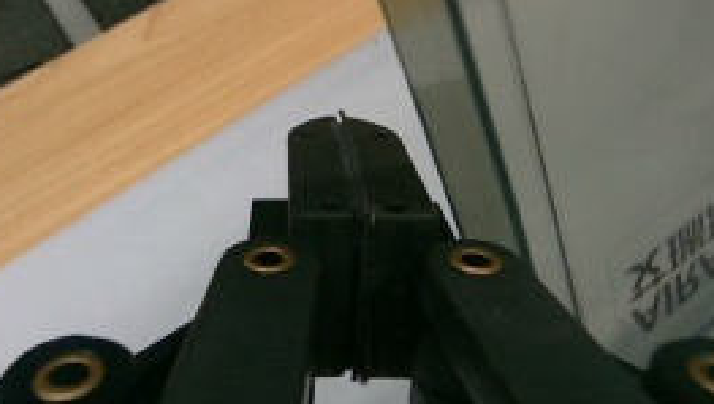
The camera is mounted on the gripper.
1. Where along the depth axis is the spot at (294, 63), counting from the camera?
23.5 centimeters
2. Where along the depth axis is the spot at (590, 340), counting from the camera?
6.7 centimeters
3. Where along the depth axis is the spot at (172, 50), counting from the camera?
24.2 centimeters
4. Where along the depth axis is the spot at (96, 9), counting from the camera?
125.0 centimeters
